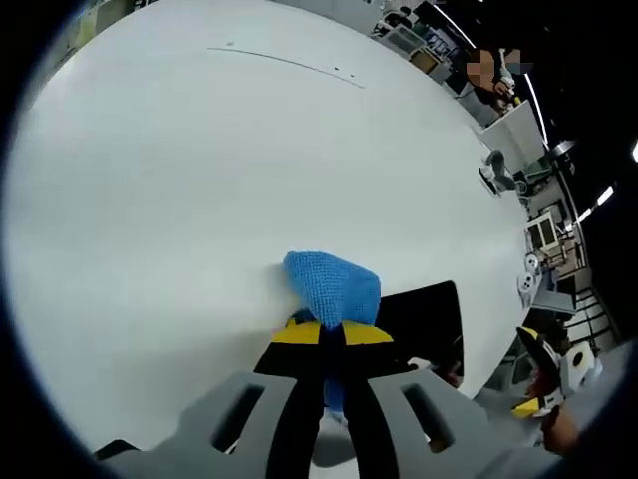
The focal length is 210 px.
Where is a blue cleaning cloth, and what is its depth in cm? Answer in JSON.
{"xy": [337, 289], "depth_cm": 12.0}
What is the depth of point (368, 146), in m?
0.26
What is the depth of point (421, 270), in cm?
22.8
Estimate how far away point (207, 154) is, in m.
0.16
